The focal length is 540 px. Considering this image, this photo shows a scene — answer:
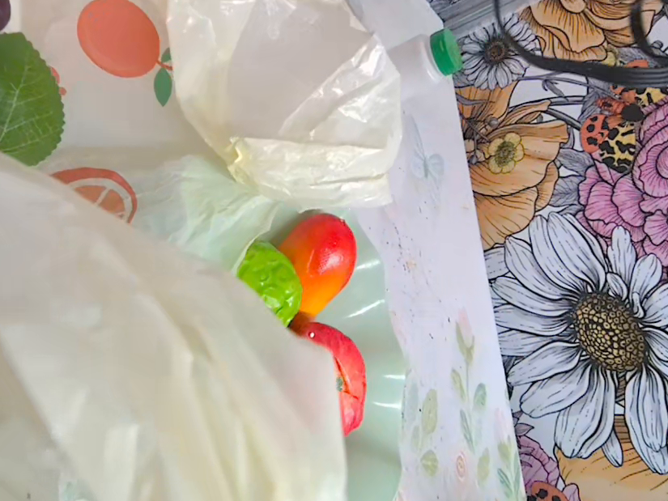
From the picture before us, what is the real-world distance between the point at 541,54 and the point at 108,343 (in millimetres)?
945

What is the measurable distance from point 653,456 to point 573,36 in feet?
1.867

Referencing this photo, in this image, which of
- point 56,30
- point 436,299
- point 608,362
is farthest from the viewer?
point 608,362

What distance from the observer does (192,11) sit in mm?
257

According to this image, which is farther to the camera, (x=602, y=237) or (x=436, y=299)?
(x=602, y=237)

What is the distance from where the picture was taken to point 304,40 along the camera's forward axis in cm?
26.1

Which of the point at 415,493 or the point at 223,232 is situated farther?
the point at 415,493

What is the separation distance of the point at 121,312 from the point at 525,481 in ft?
2.859

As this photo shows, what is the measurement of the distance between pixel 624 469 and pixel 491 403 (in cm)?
20.8

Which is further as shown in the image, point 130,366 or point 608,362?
point 608,362

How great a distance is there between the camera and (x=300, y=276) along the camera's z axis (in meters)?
0.336

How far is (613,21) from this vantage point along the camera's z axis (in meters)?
0.833

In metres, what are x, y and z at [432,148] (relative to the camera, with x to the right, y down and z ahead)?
(0.127, -0.129, 0.735)

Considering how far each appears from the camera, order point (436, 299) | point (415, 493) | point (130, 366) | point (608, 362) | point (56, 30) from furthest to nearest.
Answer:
point (608, 362), point (436, 299), point (415, 493), point (56, 30), point (130, 366)

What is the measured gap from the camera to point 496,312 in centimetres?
87.6

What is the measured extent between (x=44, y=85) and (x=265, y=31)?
0.108 m

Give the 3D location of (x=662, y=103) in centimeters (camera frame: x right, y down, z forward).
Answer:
(45.1, -19.3, 78.7)

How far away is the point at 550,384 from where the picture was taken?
0.821m

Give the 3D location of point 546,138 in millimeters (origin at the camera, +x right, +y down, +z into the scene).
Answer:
(322, -164, 865)

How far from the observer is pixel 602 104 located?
0.828 m

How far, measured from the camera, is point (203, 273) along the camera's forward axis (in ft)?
0.229

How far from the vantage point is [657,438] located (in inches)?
29.37

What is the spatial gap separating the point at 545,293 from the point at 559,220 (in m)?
0.104
